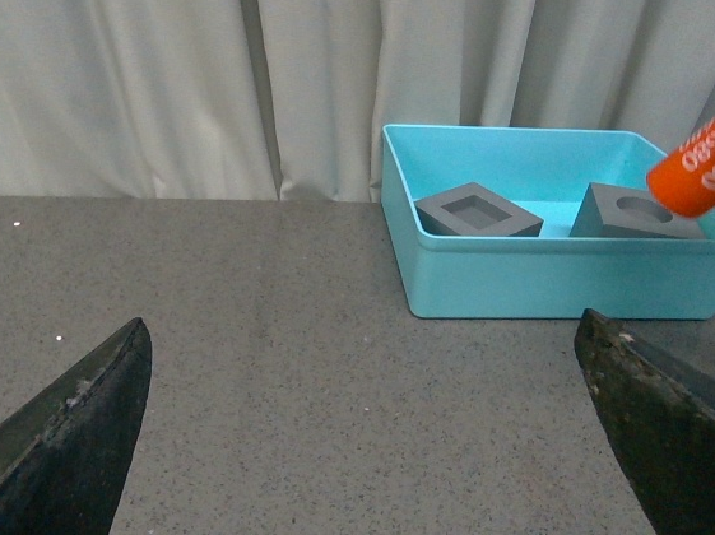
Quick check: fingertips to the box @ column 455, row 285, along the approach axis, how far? Around 29 centimeters to go.
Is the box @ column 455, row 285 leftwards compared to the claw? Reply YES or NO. NO.
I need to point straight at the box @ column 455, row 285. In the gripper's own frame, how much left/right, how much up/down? Move the gripper 12 centimeters to the right and 20 centimeters down.
